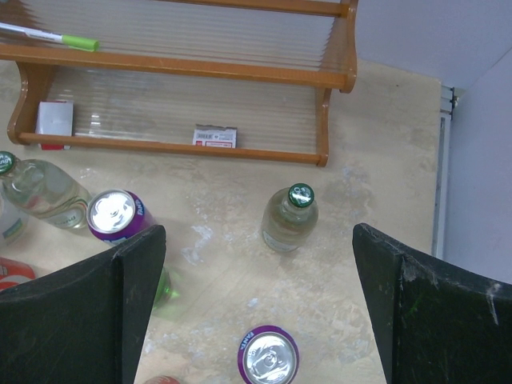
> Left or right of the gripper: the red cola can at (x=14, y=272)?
Left!
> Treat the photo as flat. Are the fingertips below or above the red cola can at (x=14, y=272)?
The fingertips appear above the red cola can at (x=14, y=272) in the photo.
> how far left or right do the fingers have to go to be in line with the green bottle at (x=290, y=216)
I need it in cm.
About 3.3 centimetres to the right, I think.
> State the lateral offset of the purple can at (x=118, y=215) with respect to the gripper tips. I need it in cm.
My estimate is 16.4 centimetres to the left.
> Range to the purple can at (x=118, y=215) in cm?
Somewhere near 36.0 centimetres.
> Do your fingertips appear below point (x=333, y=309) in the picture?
No.
